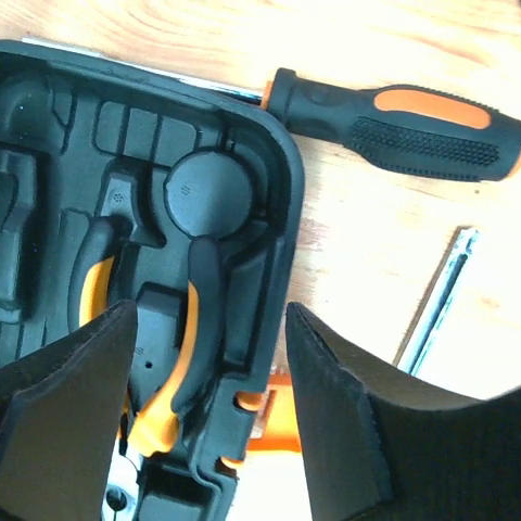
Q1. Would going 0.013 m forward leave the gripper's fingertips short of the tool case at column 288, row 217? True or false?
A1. true

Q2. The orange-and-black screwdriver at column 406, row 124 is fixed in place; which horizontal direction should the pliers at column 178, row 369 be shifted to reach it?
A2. right

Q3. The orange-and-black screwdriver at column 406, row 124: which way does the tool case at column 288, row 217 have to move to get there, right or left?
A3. right

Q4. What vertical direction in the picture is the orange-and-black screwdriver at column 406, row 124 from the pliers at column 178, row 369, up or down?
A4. up

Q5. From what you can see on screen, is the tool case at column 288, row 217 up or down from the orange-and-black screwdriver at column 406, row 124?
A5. down

